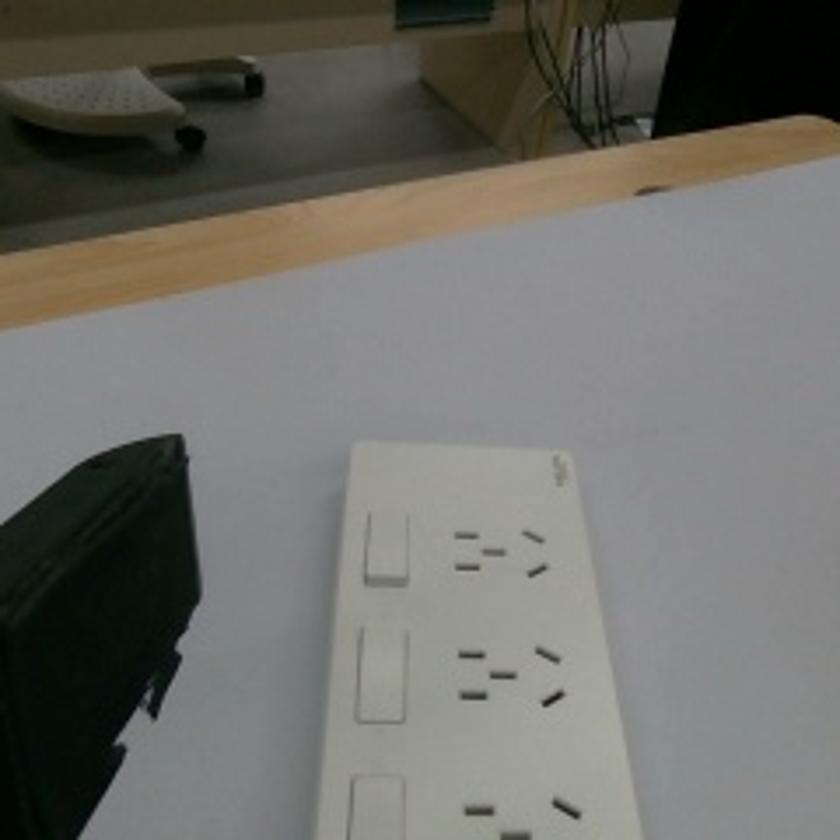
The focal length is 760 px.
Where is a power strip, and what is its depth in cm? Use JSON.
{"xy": [477, 750], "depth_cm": 20.6}
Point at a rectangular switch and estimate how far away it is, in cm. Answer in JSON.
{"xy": [383, 638], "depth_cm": 22.6}
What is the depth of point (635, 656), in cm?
25.7
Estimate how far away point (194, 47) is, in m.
1.321
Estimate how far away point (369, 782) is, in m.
0.197
